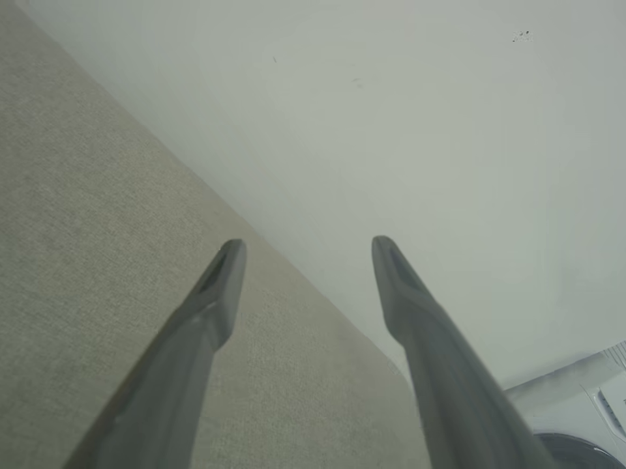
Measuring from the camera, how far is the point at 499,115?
57.2cm

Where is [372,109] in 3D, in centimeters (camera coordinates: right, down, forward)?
(10.4, -22.1, 55.1)

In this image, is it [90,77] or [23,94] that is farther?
[90,77]

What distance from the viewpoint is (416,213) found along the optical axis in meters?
0.68

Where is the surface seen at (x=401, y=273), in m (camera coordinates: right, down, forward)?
(0.024, 0.011, 0.087)

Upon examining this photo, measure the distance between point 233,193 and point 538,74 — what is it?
23.32 inches

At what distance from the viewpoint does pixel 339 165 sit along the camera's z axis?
1.977 ft

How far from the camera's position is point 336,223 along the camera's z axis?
67.6 centimetres

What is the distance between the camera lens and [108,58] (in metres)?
0.47

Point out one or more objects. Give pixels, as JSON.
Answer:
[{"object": "white washing machine", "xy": [598, 417]}]

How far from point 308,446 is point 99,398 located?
20.0cm

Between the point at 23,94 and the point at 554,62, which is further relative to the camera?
the point at 554,62

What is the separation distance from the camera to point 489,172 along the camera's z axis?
64.0cm

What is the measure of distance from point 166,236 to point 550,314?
1.05 m

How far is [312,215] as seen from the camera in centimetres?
65.8

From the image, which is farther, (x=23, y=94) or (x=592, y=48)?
(x=592, y=48)

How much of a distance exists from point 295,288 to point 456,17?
49.0cm

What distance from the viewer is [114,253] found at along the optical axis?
0.24m
